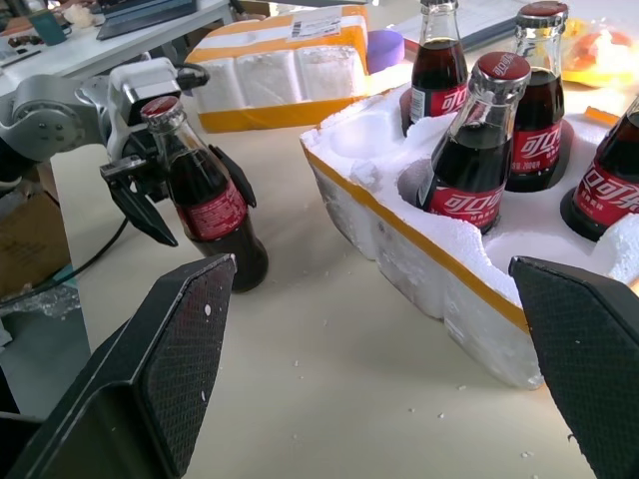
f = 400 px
Operator: What's the distance to point (31, 125) from the camera position?
Robot: About 13.2 in.
Operator: What's the spatial distance between point (536, 30) and point (450, 133)?
Robot: About 3.5 in.
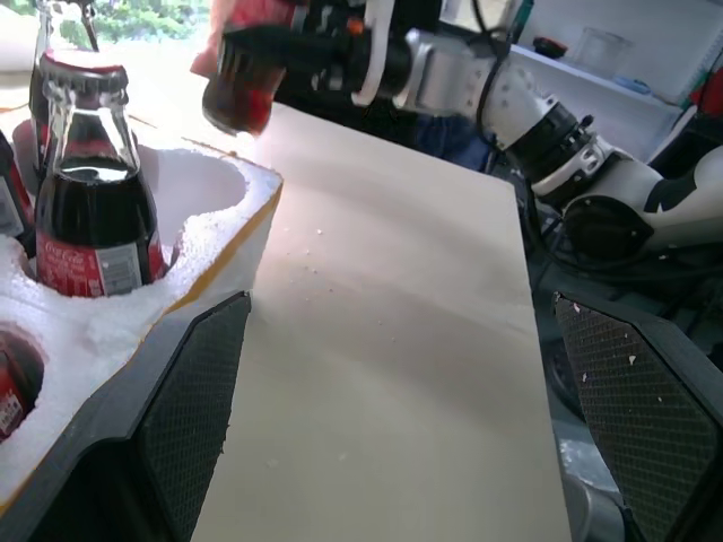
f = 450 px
Operator: What's the distance to point (425, 448) from the camera position?
Robot: About 10.9 in.
Operator: What's the spatial distance between point (15, 209) and point (425, 448)?
Robot: About 9.9 in.
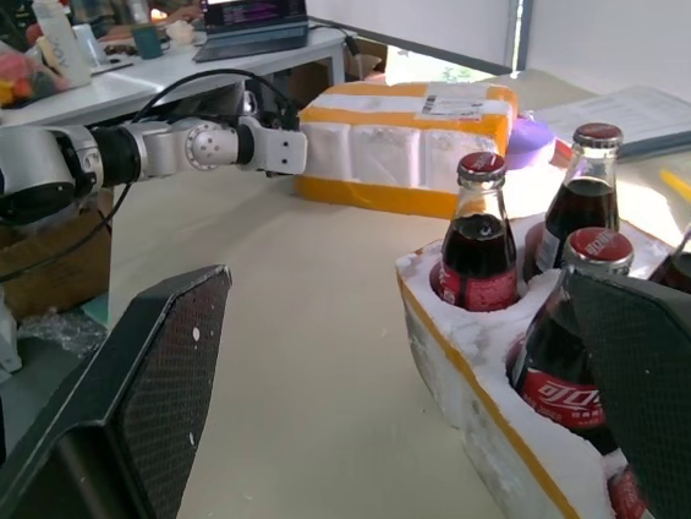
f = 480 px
Operator: What's the distance to point (514, 58) from the camera position?
Robot: About 38.4 in.
Operator: What's the spatial distance between point (466, 504) and point (678, 262)?
Robot: About 7.2 in.
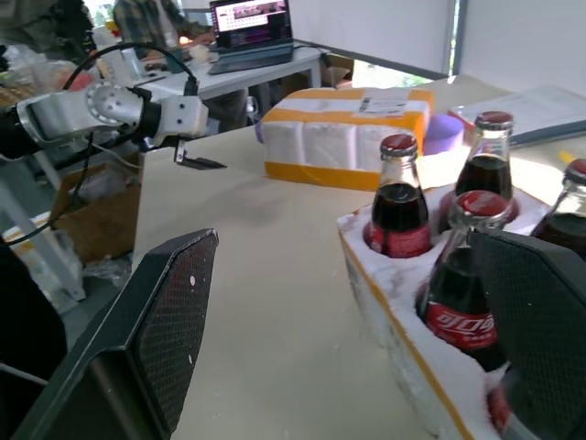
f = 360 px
Operator: What's the distance to point (276, 114) from the camera position?
Robot: About 21.9 in.
Operator: What's the spatial distance between point (478, 411) and point (397, 317)?
Robot: About 2.7 in.
